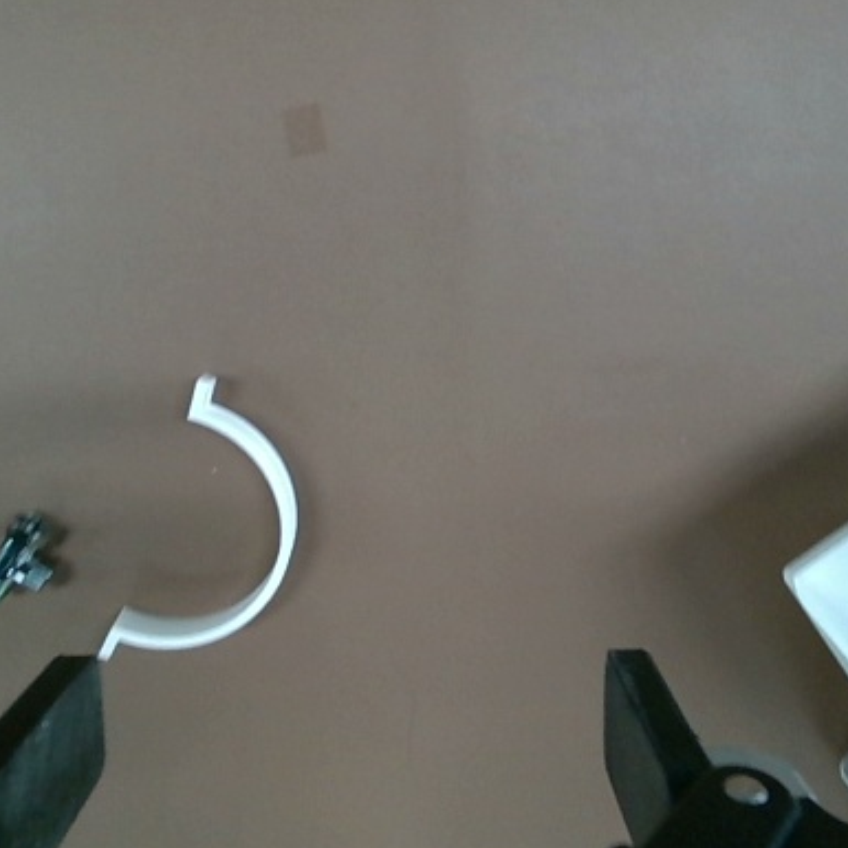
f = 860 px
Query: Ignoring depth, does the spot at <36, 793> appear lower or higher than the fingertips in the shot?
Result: lower
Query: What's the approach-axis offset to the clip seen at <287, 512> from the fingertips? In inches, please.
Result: 14.8
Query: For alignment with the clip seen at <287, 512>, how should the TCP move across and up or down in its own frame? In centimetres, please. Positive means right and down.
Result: (-7.0, 7.5)
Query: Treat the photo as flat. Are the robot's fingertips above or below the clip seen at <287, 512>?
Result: below
